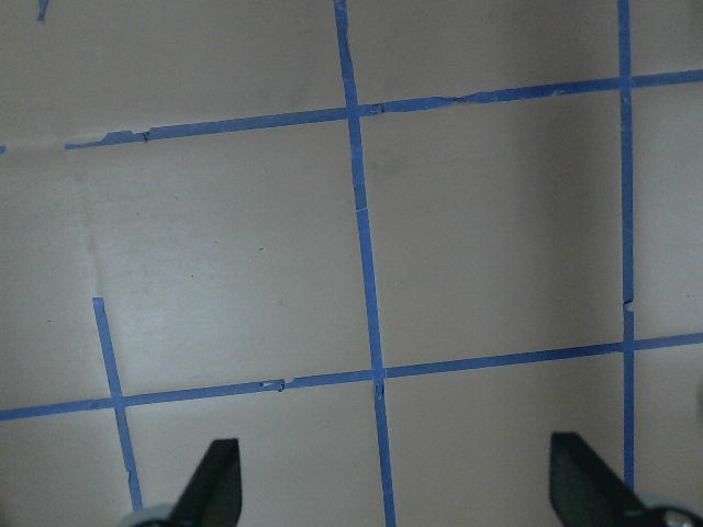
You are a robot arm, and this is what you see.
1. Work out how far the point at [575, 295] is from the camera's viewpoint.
approx. 19 in
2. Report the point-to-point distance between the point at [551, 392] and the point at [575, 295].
approx. 4 in
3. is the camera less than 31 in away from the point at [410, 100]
yes
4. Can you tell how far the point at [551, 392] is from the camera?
approx. 19 in
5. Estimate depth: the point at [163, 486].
approx. 20 in
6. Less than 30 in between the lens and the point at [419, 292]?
yes
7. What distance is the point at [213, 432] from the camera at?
approx. 19 in
